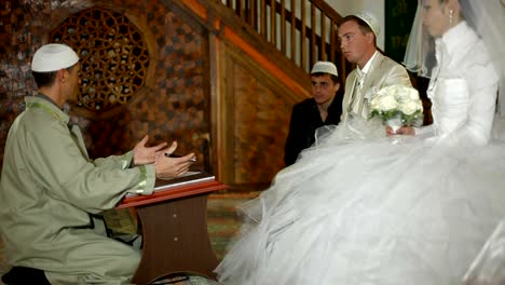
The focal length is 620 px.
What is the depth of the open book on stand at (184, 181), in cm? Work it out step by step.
Edge pixels: (154, 186), (213, 175)
Physical span ~ 28.2 cm
Span in pixels = sqrt((213 - 154)**2 + (186 - 175)**2) = 60 px
Distance from the camera = focal length * physical span / span in pixels = 620 * 28.2 / 60 = 291.4 cm
